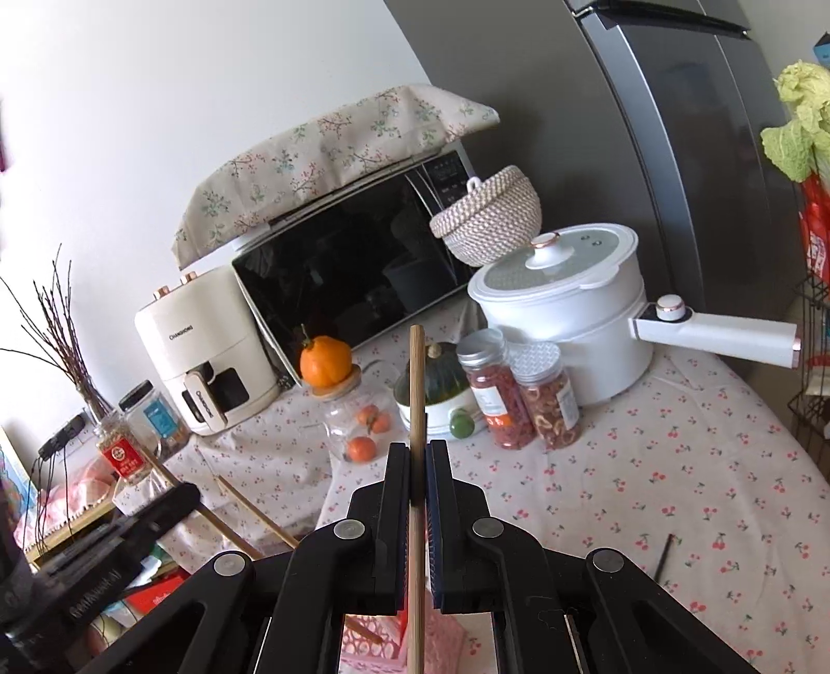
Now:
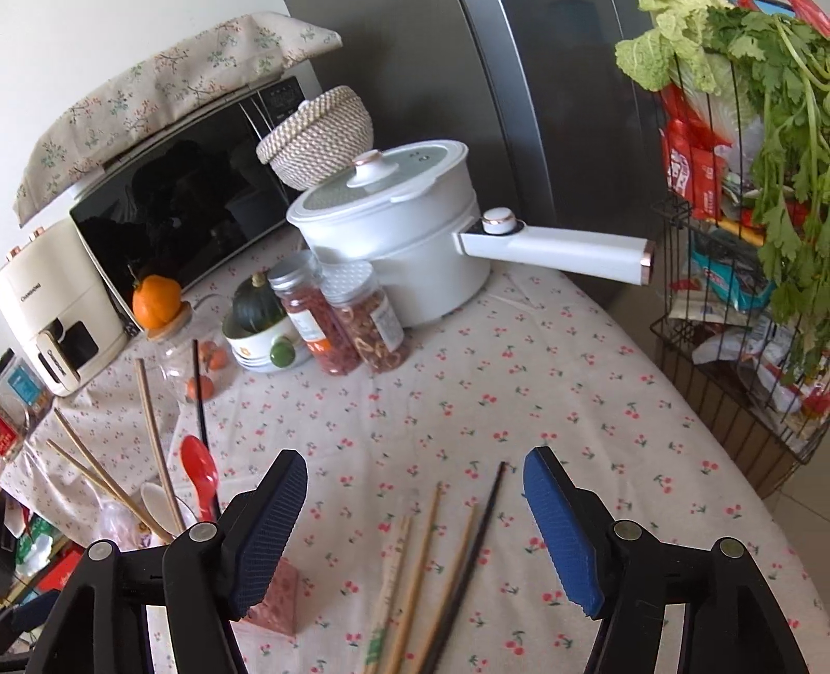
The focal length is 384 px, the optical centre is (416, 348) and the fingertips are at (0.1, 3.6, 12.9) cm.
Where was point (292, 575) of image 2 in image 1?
[459, 634]
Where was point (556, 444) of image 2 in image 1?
[716, 517]
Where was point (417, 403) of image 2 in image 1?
[591, 479]
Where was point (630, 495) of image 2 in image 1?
[775, 562]
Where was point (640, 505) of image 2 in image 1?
[783, 570]
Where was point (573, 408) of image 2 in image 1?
[731, 485]
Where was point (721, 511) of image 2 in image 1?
out of view
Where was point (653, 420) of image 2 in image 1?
[796, 493]
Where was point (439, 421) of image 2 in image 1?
[613, 496]
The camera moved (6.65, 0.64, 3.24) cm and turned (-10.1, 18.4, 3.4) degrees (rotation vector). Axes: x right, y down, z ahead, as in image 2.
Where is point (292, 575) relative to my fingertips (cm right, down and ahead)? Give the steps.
Same point in image 1: (459, 634)
Lens distortion: too large to triangulate
Depth ≈ 27.6 cm
Right of the camera ≈ -10.7 cm
Down from the camera ≈ 19.6 cm
From the fingertips = (right, down, depth) - fingertips = (-10.7, 19.6, 27.6) - (0.1, 3.6, 12.9) = (-10.8, 16.0, 14.7) cm
Is that point where the fingertips would close? no
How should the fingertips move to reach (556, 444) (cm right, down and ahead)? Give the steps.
Same point in image 1: (716, 517)
Lens distortion: too large to triangulate
Depth ≈ 30.7 cm
Right of the camera ≈ 12.0 cm
Down from the camera ≈ 8.2 cm
From the fingertips = (right, down, depth) - fingertips = (12.0, 8.2, 30.7) - (0.1, 3.6, 12.9) = (11.9, 4.6, 17.8) cm
Is that point where the fingertips would close? no
